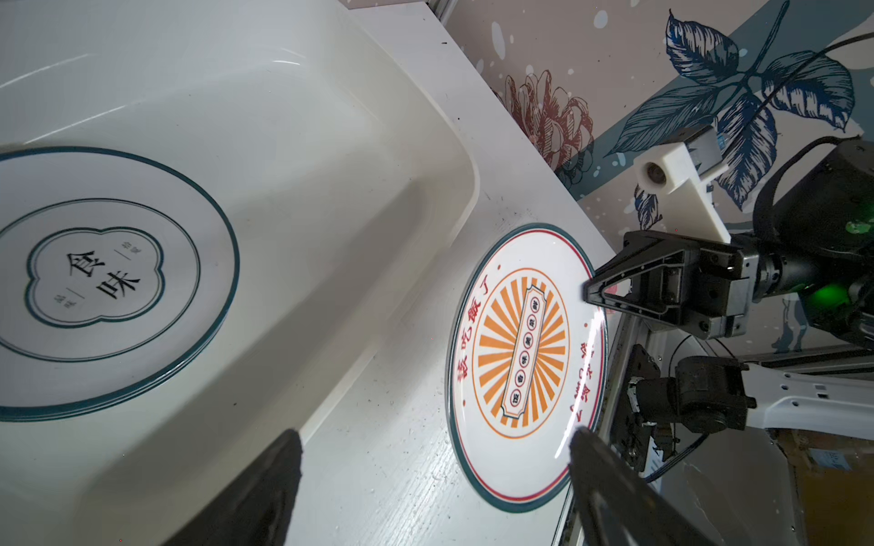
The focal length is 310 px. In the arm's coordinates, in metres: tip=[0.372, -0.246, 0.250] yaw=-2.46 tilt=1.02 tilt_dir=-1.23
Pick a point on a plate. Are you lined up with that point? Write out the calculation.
Plate: pixel (526, 361)
Spot straight below the gripper: (309, 438)
Offset right in the picture ≈ 0.112 m
Offset up in the picture ≈ 0.044 m
Picture right, in the arm's axes = (cos(yaw), sin(yaw)) = (cos(-2.46), sin(-2.46)) = (-0.777, -0.630)
Picture up, in the arm's axes = (-sin(yaw), cos(yaw)) = (0.630, -0.777)
Move = offset right · picture right + offset up · picture up = 0.112 · (-0.777, -0.630) + 0.044 · (0.630, -0.777) = (-0.059, -0.105) m
Goal = tip + move = (0.372, -0.246) + (-0.059, -0.105) = (0.313, -0.351) m
Length of the move = √((-0.059)² + (-0.105)²) = 0.120 m
Lined up (within 0.02 m)? 0.120 ≥ 0.02, so no
